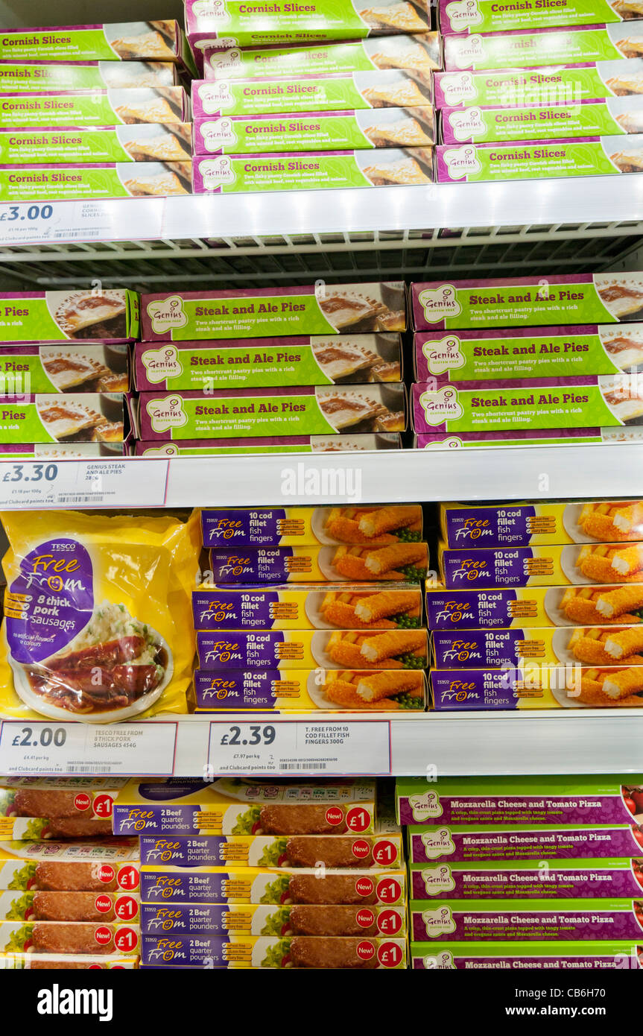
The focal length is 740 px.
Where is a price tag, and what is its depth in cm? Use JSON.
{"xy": [299, 747], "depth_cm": 55.6}
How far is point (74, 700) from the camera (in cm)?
58.4
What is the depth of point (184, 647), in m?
0.620
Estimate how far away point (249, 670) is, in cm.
60.6
